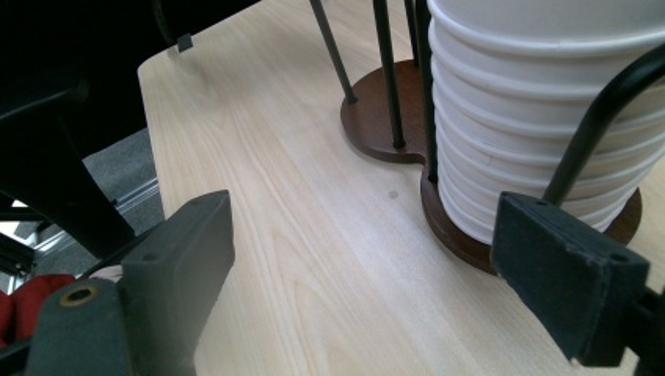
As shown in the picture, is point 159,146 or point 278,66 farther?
point 278,66

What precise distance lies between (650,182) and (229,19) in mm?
494

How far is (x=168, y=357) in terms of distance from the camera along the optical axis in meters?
0.065

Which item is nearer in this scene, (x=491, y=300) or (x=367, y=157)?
(x=491, y=300)

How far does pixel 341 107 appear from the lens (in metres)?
0.291

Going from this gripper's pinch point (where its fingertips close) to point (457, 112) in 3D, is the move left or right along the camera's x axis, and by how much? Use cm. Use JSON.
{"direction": "right", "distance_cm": 3.8}

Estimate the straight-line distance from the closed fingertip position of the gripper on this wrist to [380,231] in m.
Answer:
0.100

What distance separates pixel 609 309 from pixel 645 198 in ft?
0.534

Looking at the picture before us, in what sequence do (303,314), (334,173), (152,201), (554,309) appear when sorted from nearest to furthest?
(554,309), (303,314), (334,173), (152,201)

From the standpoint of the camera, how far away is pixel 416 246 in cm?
19.6

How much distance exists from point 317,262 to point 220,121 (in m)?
0.191

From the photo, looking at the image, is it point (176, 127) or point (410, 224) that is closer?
point (410, 224)

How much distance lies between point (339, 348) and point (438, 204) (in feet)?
0.313

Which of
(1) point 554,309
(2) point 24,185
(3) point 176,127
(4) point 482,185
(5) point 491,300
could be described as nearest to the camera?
(1) point 554,309

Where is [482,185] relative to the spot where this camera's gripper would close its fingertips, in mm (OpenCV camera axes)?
(55, -7, 31)

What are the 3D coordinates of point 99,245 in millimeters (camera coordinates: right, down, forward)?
(-343, 85, 499)

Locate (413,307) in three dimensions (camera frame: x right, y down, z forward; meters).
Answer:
(0.042, 0.062, 0.176)

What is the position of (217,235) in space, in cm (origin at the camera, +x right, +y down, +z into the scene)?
(-3.0, 1.3, 8.8)

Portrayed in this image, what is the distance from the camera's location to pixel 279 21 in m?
0.431

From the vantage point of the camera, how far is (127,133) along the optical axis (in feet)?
4.346

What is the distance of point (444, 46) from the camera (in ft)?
0.382

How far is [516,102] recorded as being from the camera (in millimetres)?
103

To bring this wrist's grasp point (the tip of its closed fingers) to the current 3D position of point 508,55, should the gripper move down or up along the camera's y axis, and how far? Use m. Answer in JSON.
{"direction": "up", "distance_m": 0.044}

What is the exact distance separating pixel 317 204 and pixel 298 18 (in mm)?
291

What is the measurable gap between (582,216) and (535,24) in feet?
0.291

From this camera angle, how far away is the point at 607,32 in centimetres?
8.1

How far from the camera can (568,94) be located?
0.304 ft
